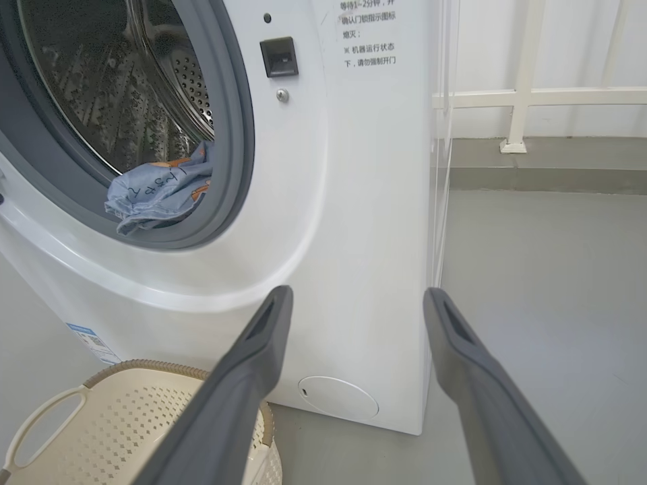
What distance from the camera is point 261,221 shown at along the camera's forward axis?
295mm

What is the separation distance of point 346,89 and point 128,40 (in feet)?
1.631

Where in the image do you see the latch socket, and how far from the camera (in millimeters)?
[278,56], 206 millimeters

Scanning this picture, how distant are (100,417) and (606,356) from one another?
2.379 ft

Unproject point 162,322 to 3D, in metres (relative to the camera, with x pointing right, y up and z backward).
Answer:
(-0.202, -0.102, -0.429)

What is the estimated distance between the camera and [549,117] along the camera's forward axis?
89.1 centimetres

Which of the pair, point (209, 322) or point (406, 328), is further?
point (209, 322)

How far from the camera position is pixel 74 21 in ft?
1.343

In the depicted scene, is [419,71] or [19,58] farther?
[19,58]

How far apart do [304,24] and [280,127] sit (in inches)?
2.65

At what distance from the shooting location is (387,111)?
0.607 feet

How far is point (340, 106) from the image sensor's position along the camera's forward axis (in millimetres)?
193

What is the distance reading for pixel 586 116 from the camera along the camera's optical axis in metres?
0.857

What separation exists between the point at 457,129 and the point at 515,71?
21.2cm

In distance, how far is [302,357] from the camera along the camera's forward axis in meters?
0.370

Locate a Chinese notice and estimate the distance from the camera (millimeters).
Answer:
(370, 39), 166 millimeters

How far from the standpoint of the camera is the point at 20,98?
0.362 m

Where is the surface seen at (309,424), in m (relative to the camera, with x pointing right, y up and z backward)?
(-0.019, -0.259, -0.467)

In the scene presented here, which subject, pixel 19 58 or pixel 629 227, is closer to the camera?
pixel 19 58
